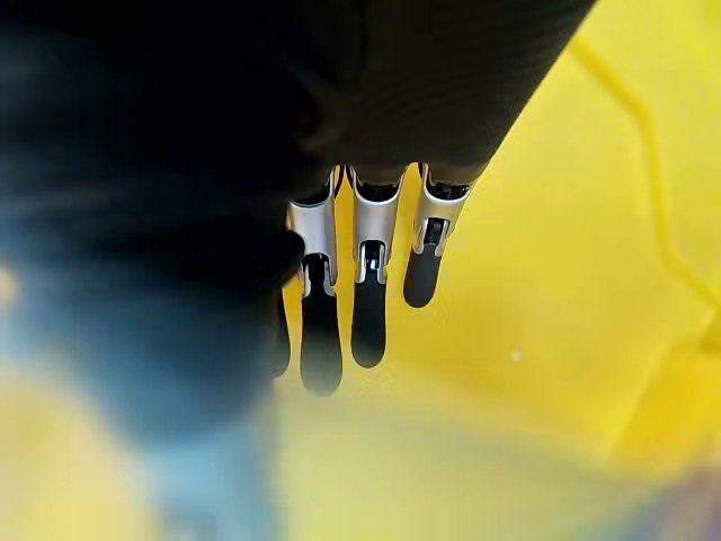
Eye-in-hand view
Seen from the camera, point (x=275, y=290) lies further off than point (x=107, y=83) by about 2.6 cm.
From the camera's viewpoint, the farther of point (x=312, y=272) and point (x=459, y=151) is point (x=312, y=272).
Between point (x=380, y=284) and point (x=251, y=371), the nearer to the camera turns out to be point (x=251, y=371).
The distance between the lens and point (x=390, y=215) is 12.0 cm.
